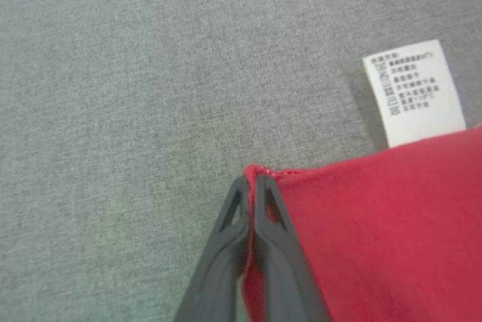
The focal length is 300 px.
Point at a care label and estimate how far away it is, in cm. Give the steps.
Position in the image: (415, 92)
Edges: (377, 103), (453, 81)
Apparent size = sqrt((453 - 377)^2 + (103 - 81)^2) = 79 px
True size: about 2.9 cm
Distance from the camera = focal length * true size / apparent size = 300 * 2.9 / 79 = 11.0 cm
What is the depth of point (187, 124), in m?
0.113
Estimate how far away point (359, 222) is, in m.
0.098
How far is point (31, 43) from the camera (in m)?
0.139
